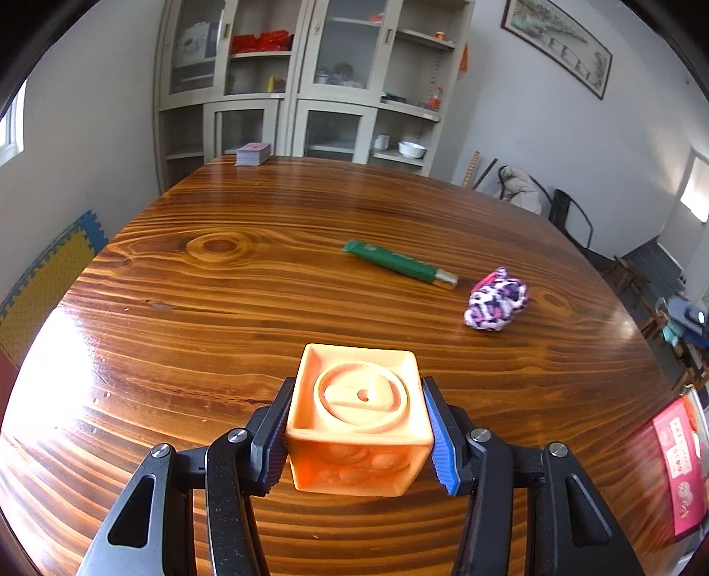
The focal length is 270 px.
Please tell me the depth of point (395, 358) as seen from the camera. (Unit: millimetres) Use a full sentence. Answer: Point (395, 358) sits 111 mm from the camera.
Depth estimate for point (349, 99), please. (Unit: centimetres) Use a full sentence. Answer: The camera is separated from point (349, 99) by 108.8 cm.
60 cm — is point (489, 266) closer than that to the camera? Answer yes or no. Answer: yes
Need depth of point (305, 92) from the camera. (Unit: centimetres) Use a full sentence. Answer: The distance between the lens and point (305, 92) is 103.4 cm.
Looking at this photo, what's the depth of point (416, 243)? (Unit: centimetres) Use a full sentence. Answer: The depth of point (416, 243) is 35.0 cm.
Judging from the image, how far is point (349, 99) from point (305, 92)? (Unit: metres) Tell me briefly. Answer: Straight-line distance, point (349, 99) to point (305, 92): 0.230 m.
